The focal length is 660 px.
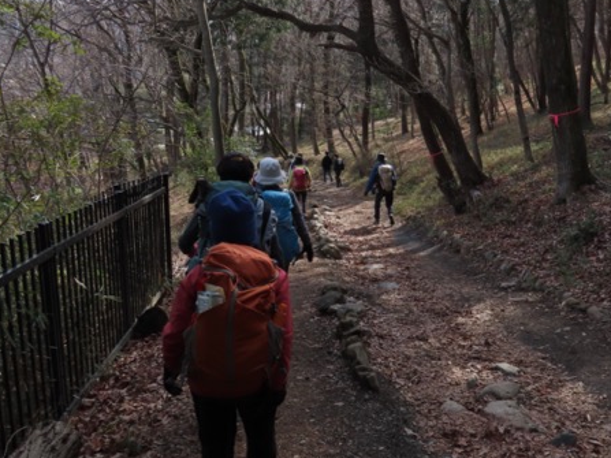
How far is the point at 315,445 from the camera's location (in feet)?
14.4

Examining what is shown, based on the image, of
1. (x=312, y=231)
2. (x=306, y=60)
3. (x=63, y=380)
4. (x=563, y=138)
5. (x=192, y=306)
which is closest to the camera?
(x=192, y=306)

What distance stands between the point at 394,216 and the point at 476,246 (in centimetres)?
636

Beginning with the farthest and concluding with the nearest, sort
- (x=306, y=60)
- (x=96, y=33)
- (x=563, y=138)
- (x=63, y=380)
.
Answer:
(x=306, y=60) > (x=96, y=33) > (x=563, y=138) > (x=63, y=380)

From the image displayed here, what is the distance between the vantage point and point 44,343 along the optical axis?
4.76 m

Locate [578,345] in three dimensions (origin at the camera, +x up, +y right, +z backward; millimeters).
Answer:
(-1154, 2716, -6269)

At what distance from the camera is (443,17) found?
25479mm

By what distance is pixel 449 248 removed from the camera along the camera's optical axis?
12407 millimetres

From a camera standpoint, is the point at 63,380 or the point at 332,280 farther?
the point at 332,280

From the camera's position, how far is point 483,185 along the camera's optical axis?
15.2m

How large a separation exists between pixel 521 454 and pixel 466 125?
37042 mm

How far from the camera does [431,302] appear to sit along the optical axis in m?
8.45

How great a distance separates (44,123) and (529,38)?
28.5 m

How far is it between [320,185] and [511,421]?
29502 mm

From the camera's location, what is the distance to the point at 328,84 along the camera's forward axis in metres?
30.5

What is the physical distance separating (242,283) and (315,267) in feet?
23.4

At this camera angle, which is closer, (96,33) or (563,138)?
(563,138)

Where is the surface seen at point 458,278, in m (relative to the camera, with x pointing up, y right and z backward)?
(-0.76, 2.39, -10.00)

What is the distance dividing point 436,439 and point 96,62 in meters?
16.9

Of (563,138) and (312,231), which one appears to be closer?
(563,138)

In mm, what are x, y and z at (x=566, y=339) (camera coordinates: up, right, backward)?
(-1133, 2674, -6474)

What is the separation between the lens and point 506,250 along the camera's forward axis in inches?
412

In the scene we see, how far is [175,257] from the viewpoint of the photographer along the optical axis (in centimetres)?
1148
